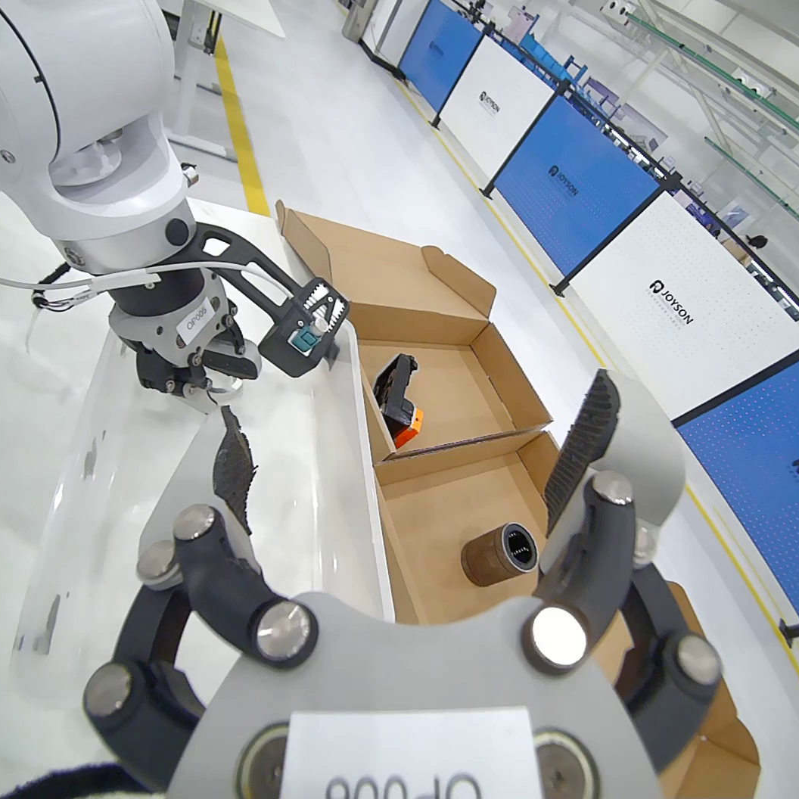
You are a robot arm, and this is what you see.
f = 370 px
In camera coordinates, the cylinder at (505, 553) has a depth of 36 cm.
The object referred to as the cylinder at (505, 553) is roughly 8 cm long.
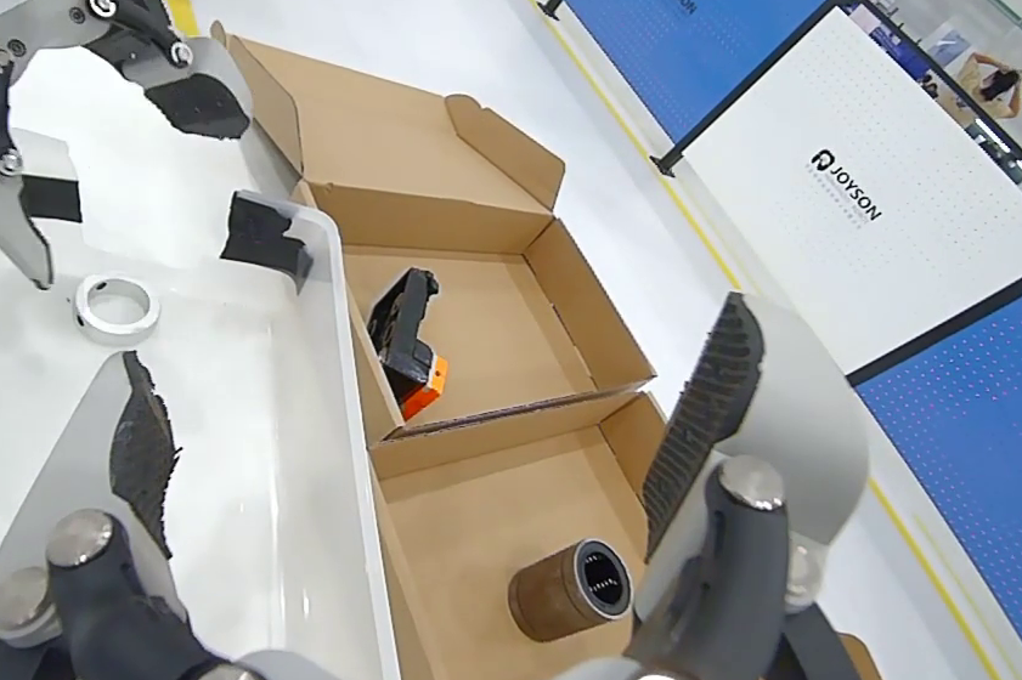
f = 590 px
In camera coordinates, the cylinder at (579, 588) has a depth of 36 cm.
